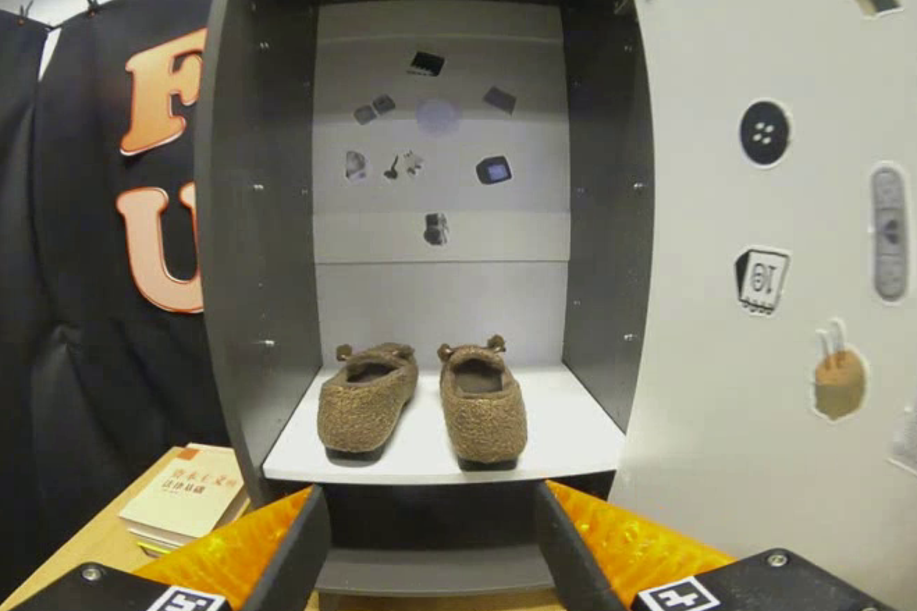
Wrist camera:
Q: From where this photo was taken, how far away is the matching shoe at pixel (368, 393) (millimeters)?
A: 355mm.
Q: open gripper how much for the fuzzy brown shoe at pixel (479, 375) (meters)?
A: 0.064m.
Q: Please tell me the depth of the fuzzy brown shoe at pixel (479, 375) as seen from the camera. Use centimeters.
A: 42.5cm.
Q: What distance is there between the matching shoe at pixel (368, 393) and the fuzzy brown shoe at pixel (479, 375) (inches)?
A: 4.7in.
